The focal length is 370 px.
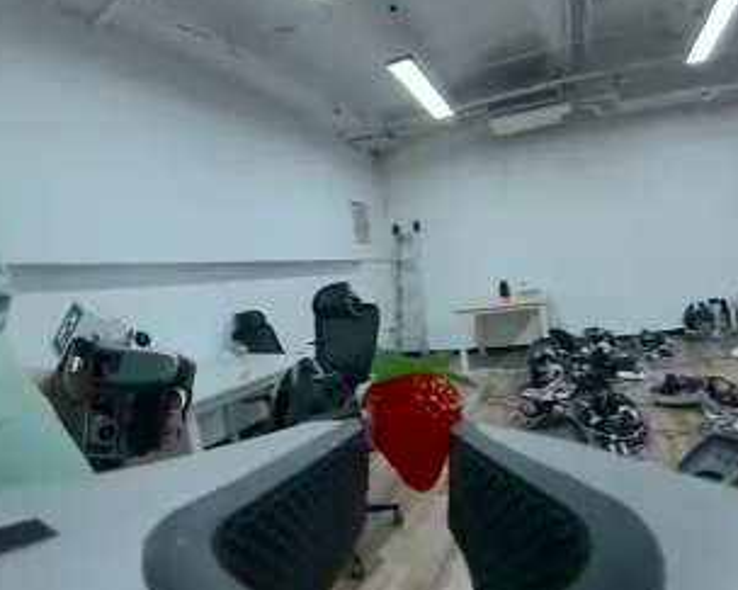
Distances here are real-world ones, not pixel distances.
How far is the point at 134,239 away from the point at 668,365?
4.399 metres

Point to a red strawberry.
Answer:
(411,426)

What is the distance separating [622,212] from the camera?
3.595 metres

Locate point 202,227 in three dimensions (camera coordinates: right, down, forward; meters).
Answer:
(-1.257, -0.487, 2.641)

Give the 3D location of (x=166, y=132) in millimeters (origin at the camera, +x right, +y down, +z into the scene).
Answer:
(-1483, -1123, 2338)

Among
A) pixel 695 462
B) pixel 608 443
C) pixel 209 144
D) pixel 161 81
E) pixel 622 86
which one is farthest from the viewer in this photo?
pixel 622 86

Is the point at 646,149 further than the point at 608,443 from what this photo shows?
Yes

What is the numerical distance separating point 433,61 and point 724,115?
3538mm

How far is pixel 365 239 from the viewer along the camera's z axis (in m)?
4.680

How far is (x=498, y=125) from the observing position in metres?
3.866

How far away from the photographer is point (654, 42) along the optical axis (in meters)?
2.760

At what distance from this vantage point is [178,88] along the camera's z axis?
7.855 ft

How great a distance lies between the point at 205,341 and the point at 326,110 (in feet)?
8.648

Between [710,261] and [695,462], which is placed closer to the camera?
[695,462]

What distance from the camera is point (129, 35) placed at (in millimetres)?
1995

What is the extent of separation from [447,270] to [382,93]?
2.393 m

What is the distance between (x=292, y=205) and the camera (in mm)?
3541

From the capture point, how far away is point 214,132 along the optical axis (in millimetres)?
2711
